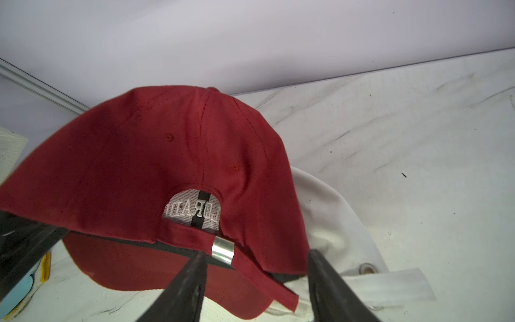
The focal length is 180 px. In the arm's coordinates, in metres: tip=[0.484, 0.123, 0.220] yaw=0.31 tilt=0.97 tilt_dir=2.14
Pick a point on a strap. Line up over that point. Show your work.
Strap: pixel (262, 278)
Spot straight below the gripper: (276, 258)
Offset right in the picture ≈ -0.013 m
Offset up in the picture ≈ -0.012 m
Picture right, in the arm's axes = (cos(yaw), sin(yaw)) = (cos(0.31), sin(0.31)) = (0.952, 0.305)
Picture up, in the arm's axes = (-sin(yaw), cos(yaw)) = (-0.305, 0.952)
Move = offset right × picture right + offset up × picture up = -0.013 × (0.952, 0.305) + (-0.012) × (-0.305, 0.952) = (-0.009, -0.015) m
Target = tip + move = (0.484, 0.123) + (-0.009, -0.015) = (0.475, 0.108) m
Length of the move = √((-0.009)² + (-0.015)²) = 0.017 m
Lined up to begin with (within 0.02 m)? 0.017 < 0.02, so yes
